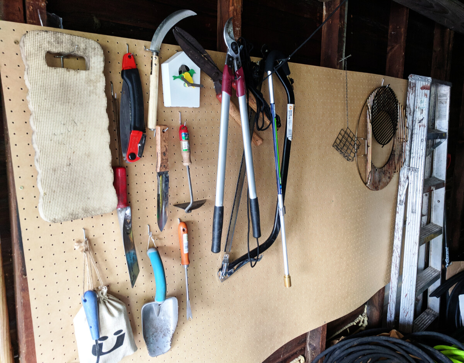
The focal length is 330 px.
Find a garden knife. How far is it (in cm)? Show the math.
Position in the image: (125, 223)
Edge pixels: (117, 167), (133, 286)
Span in the image = sqrt((133 - 117)^2 + (286 - 167)^2) = 120 px
True span: about 33.6 cm
Depth = focal length * true span / span in the image = 330 * 33.6 / 120 = 92.4 cm
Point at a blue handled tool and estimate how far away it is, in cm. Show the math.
Position in the image: (159, 309)
Edge pixels: (149, 226), (160, 354)
Span in the image = sqrt((160 - 149)^2 + (354 - 226)^2) = 128 px
True span: about 39.3 cm
Depth = focal length * true span / span in the image = 330 * 39.3 / 128 = 101.3 cm
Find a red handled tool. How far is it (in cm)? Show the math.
Position in the image: (131, 111)
Edge pixels: (127, 46), (133, 162)
Span in the image = sqrt((133 - 127)^2 + (162 - 46)^2) = 116 px
True span: about 31.5 cm
Depth = focal length * true span / span in the image = 330 * 31.5 / 116 = 89.6 cm
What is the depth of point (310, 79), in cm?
132.6
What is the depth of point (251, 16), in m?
1.33
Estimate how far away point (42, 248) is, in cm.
83.9
